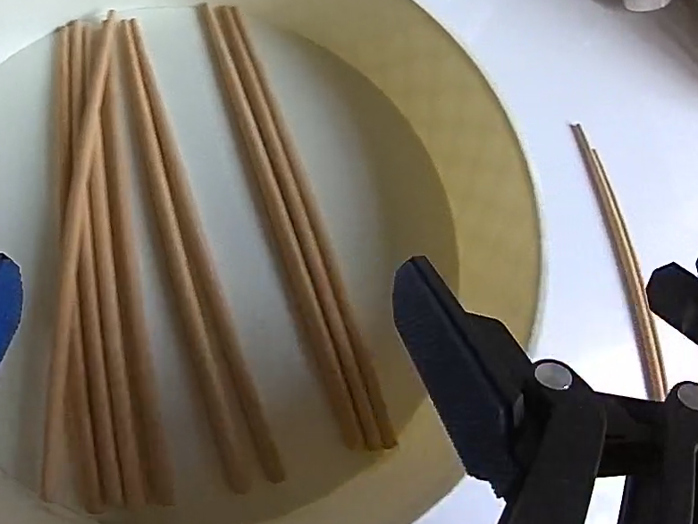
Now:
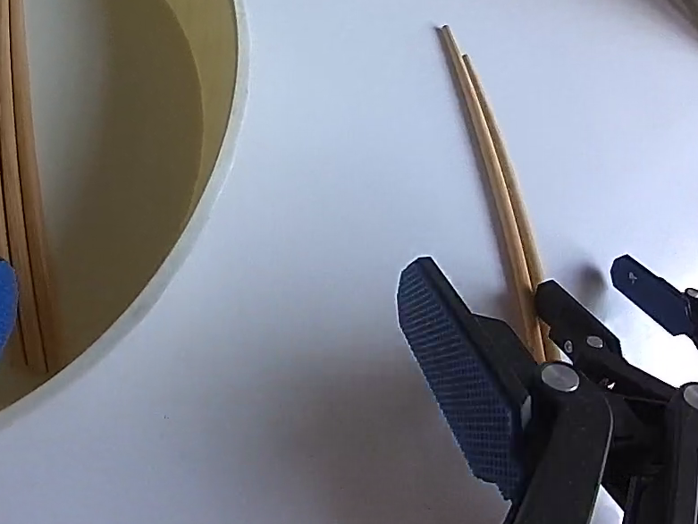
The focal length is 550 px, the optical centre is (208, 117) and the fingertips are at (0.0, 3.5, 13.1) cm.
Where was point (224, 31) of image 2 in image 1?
[496, 153]
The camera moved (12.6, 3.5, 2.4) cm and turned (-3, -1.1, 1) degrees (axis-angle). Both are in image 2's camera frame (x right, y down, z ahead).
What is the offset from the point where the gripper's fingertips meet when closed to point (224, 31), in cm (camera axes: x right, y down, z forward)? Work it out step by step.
Match in image 1: (496, 153)
Lens distortion: too large to triangulate
Estimated depth ≈ 18.9 cm
Right of the camera = (x - centre x) × depth / focal length = (224 - 208) × 18.9 / 550 = 0.5 cm
Down from the camera = (y - centre y) × depth / focal length = (31 - 117) × 18.9 / 550 = -3.0 cm
From the fingertips = (right, down, depth) - fingertips = (0.5, -3.0, 18.9) - (0.0, 3.5, 13.1) = (0.5, -6.5, 5.8) cm
Is that point where the fingertips would close? no
